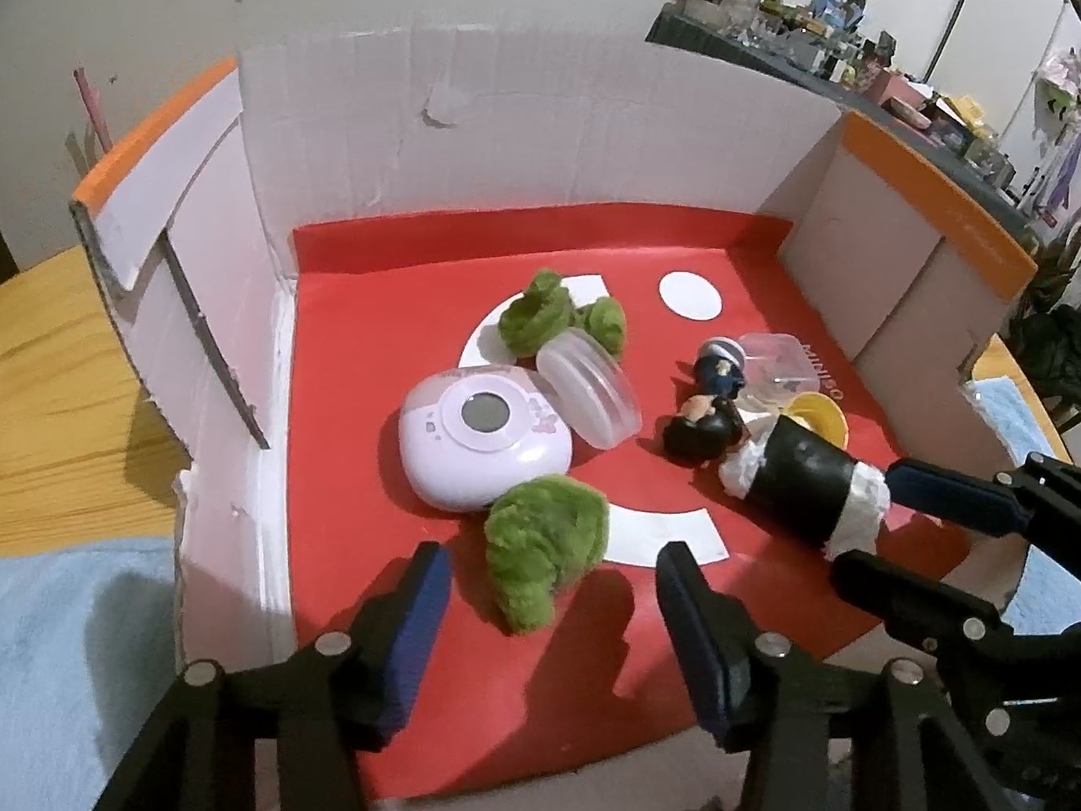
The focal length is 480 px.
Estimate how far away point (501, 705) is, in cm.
11.2
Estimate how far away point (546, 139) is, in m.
0.17
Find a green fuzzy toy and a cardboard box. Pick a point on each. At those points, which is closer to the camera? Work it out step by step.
Green fuzzy toy: at (544, 546), depth ≈ 11.4 cm
Cardboard box: at (536, 123), depth ≈ 16.4 cm
Comparison: 11.4 < 16.4
Closer: green fuzzy toy
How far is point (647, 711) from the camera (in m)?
0.11
